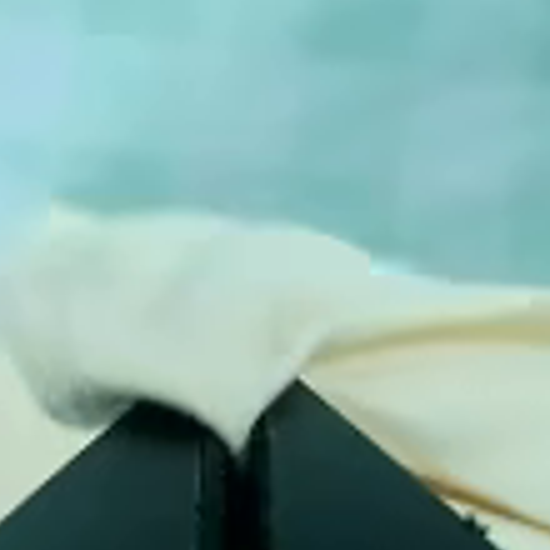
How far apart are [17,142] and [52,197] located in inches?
0.87

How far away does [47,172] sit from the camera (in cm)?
40.0

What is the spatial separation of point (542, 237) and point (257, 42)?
0.387 feet

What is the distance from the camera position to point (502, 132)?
413mm

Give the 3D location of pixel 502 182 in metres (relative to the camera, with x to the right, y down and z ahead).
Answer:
(0.078, -0.032, 0.412)

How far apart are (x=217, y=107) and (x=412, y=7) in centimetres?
7.6

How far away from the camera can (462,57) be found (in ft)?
1.355

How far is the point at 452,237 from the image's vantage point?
1.344 feet

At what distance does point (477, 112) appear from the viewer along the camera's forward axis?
1.353ft

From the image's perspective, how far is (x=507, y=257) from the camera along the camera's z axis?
16.17 inches

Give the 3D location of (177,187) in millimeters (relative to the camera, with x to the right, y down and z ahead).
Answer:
(-33, -29, 403)

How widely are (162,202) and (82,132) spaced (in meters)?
0.036

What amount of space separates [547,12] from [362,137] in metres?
0.079

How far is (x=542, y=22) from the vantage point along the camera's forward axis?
16.37 inches

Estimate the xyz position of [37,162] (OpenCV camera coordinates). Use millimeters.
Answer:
(-80, -38, 400)

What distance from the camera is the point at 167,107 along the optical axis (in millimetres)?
405

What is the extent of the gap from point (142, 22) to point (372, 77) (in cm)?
8.1

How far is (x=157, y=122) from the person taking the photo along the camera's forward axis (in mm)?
404
